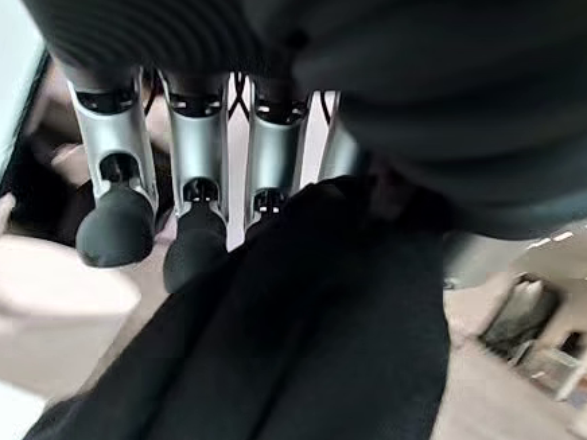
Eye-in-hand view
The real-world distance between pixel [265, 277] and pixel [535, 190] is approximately 51 mm.
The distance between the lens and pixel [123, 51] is 81 mm.
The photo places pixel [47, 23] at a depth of 77 mm.
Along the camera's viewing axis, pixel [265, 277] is 87 mm out.
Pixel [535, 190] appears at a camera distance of 74 mm.
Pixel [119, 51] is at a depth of 81 mm.
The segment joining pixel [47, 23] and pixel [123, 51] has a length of 13 mm.
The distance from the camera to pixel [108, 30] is 77 mm.
